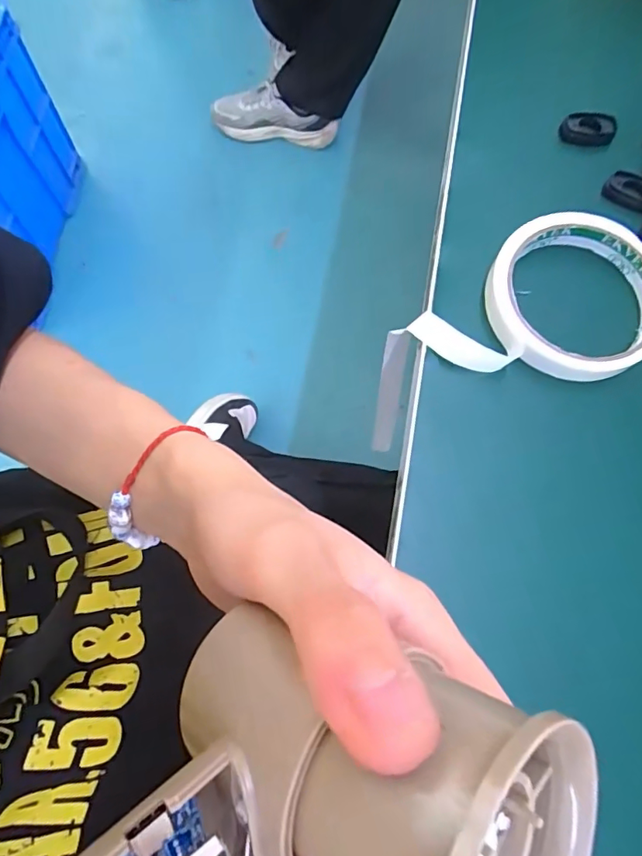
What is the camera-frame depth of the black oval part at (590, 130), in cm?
30.7
